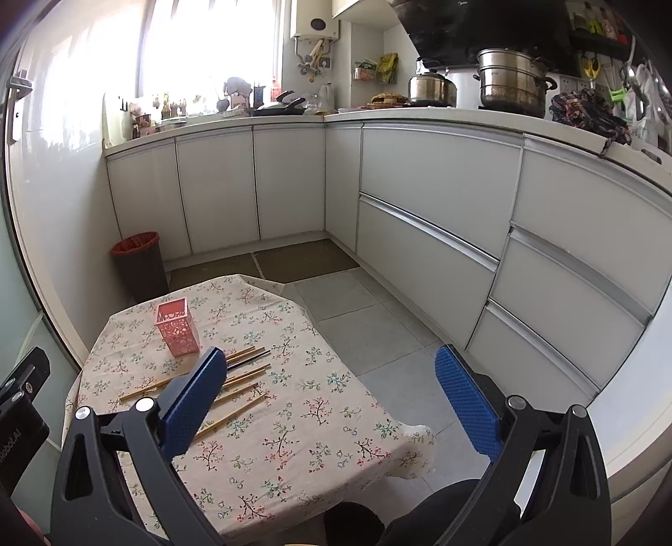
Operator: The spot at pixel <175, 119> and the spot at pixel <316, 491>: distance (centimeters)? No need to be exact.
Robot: 192 centimeters
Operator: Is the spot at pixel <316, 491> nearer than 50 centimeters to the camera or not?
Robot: yep
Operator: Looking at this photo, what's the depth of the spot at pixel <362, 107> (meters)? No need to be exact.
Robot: 1.37 meters
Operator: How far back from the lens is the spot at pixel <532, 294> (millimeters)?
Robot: 481 millimeters
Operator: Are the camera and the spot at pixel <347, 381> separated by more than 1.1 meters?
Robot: nope
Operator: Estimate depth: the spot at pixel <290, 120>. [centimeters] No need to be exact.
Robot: 116 centimeters
